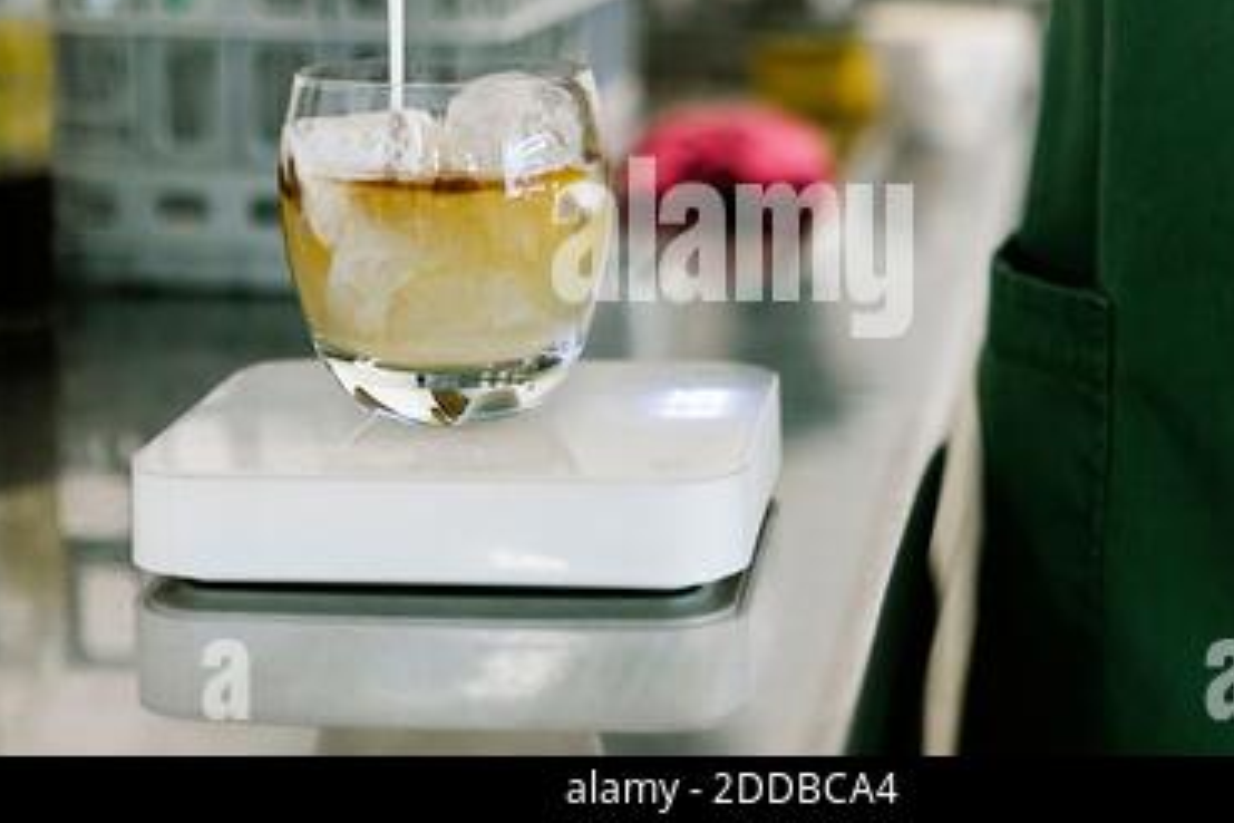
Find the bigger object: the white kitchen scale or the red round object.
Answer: the white kitchen scale
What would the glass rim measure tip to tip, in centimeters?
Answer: 8.1 cm
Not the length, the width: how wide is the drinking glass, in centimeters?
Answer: 8.7 cm
